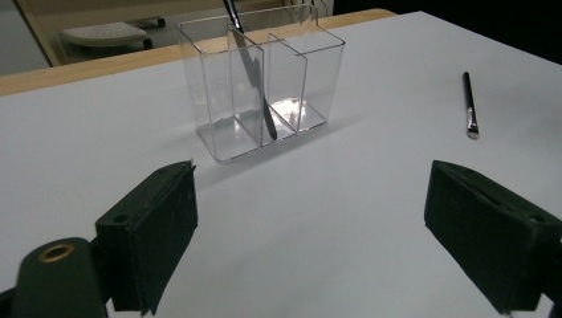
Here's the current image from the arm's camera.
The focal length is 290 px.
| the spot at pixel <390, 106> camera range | 34 cm |
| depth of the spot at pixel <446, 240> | 9 cm |
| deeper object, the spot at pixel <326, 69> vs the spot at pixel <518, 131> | The spot at pixel <518, 131> |
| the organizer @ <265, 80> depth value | 22 cm |
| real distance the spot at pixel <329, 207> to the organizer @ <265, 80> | 11 cm |
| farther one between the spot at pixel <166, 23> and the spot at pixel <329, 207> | The spot at pixel <166, 23> |
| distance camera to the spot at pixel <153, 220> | 7 cm |
